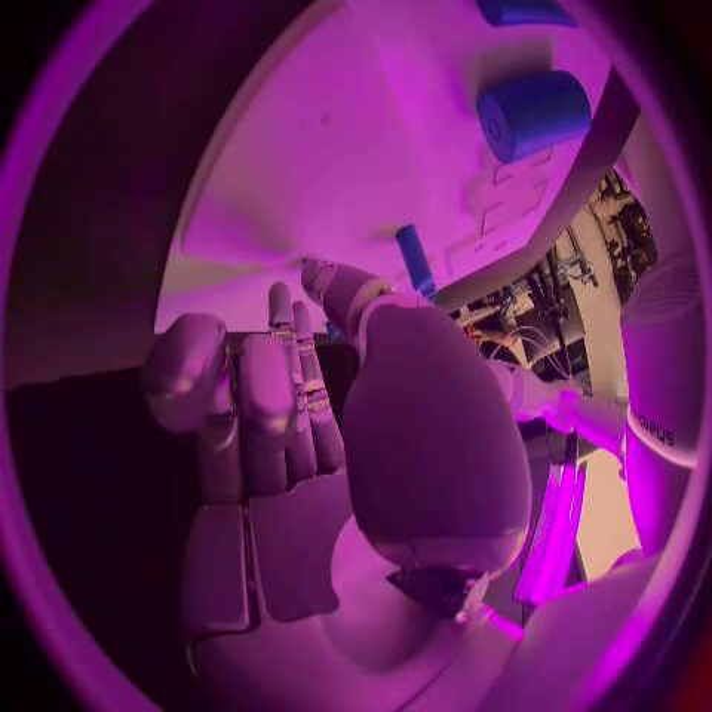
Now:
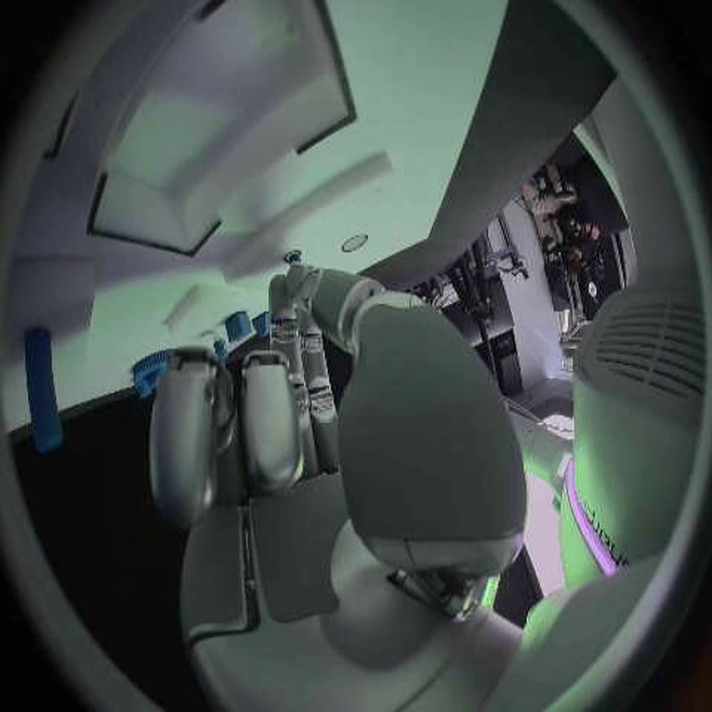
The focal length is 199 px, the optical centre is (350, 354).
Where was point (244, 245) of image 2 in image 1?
[469, 239]
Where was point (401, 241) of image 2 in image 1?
[513, 248]
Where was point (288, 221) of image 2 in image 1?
[490, 232]
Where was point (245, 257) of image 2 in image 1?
[465, 245]
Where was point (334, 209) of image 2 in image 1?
[505, 230]
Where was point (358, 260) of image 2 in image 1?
[491, 259]
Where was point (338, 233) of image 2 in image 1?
[498, 241]
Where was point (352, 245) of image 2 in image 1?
[497, 248]
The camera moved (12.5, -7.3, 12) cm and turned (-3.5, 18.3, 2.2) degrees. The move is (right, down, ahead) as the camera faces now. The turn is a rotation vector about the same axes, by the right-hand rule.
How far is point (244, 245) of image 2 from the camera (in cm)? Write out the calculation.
Match in image 1: (469, 239)
Lens distortion: too large to triangulate
Estimated depth ≈ 9.6 cm
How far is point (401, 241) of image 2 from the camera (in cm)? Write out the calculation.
Match in image 1: (513, 248)
Lens distortion: too large to triangulate
Estimated depth ≈ 20.3 cm
